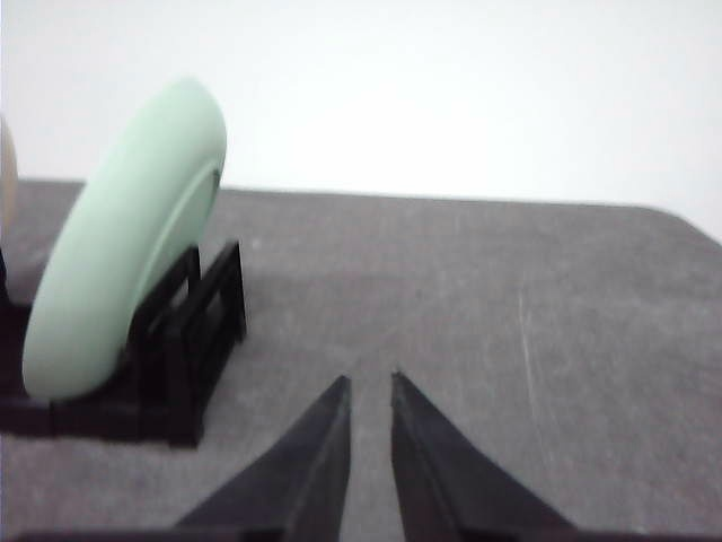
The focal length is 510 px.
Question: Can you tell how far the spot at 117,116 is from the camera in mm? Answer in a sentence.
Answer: The image puts the spot at 117,116 at a depth of 688mm.

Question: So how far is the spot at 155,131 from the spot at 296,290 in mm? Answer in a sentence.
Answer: In the real scene, the spot at 155,131 and the spot at 296,290 are separated by 245mm, point to point.

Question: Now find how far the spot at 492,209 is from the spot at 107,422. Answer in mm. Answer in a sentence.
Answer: Taking depth into account, the spot at 107,422 and the spot at 492,209 are 537mm apart.

